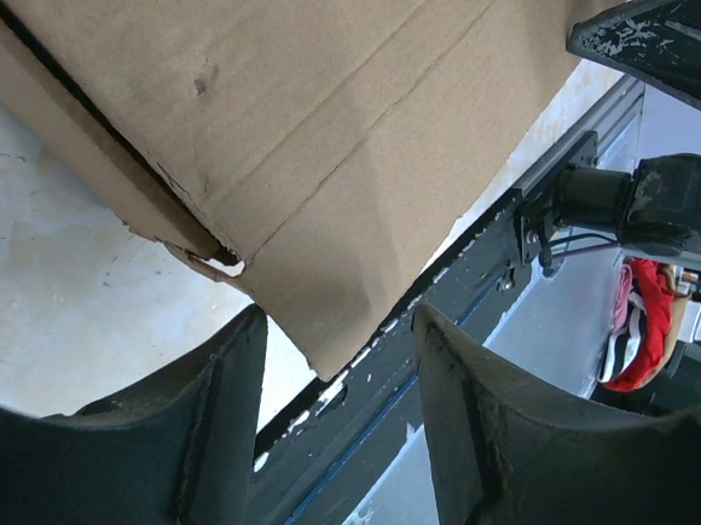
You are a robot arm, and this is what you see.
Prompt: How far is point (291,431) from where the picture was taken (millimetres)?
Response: about 283 millimetres

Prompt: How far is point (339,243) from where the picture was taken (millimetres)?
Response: about 135 millimetres

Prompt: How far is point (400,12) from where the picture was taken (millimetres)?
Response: about 132 millimetres

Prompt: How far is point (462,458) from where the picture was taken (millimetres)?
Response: about 92 millimetres

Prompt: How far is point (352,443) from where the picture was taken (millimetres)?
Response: about 334 millimetres

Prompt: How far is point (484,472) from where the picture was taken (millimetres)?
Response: about 79 millimetres

